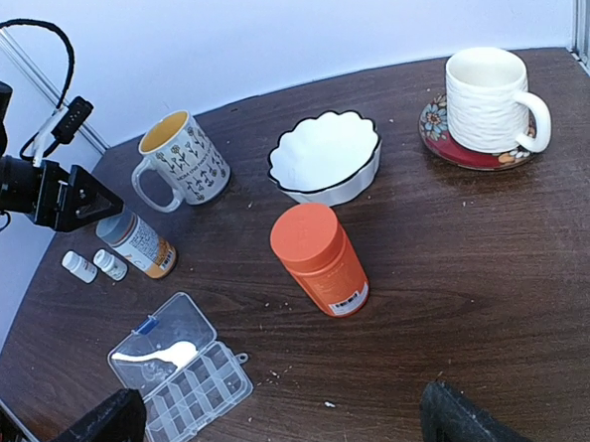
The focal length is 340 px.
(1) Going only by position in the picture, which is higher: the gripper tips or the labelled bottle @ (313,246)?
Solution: the labelled bottle @ (313,246)
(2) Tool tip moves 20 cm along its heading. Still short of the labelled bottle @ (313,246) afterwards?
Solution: no
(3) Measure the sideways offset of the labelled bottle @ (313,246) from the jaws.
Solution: right: 2.3 cm
